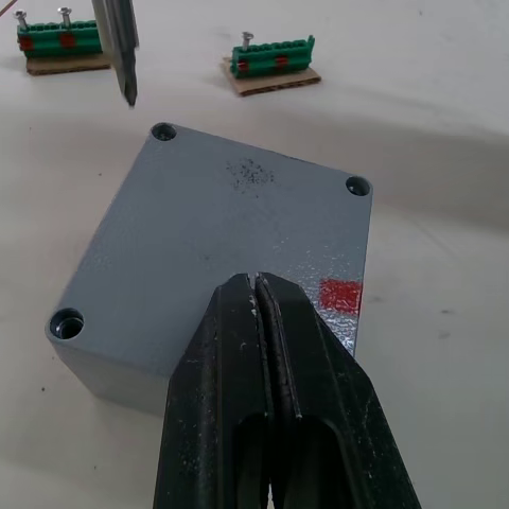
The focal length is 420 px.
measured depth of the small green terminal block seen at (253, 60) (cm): 22
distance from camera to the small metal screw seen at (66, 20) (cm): 21
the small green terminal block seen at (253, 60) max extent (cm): 5
